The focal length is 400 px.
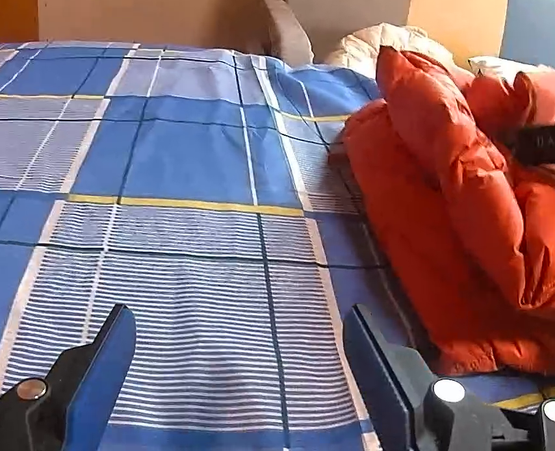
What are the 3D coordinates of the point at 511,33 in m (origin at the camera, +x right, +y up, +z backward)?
(0.819, 0.634, -1.076)

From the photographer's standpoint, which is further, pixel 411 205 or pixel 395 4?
pixel 395 4

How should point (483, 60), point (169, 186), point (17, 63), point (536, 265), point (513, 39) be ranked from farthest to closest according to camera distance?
point (513, 39)
point (483, 60)
point (17, 63)
point (169, 186)
point (536, 265)

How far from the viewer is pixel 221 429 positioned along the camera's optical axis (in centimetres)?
14.8

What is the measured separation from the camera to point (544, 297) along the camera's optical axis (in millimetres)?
170

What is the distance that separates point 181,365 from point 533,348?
186 mm

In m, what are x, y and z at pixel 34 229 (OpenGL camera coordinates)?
(-0.144, -0.004, -0.206)

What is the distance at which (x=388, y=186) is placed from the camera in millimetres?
259

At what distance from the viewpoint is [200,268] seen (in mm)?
215

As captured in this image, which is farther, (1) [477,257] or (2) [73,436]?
(1) [477,257]

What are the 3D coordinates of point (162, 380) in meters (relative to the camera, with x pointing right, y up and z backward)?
(-0.049, -0.068, -0.160)

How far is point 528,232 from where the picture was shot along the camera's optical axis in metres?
0.19

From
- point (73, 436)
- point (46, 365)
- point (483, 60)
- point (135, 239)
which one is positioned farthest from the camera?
point (483, 60)

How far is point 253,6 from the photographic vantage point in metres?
1.25

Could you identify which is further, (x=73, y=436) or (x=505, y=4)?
(x=505, y=4)

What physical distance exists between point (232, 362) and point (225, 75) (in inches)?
13.25

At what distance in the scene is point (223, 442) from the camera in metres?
0.14

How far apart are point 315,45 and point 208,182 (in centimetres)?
89.4

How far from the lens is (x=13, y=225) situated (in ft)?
0.67

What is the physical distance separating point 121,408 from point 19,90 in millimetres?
350

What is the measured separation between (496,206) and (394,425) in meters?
0.15

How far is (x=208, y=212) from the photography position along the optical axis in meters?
0.25

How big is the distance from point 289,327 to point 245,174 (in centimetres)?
12.9
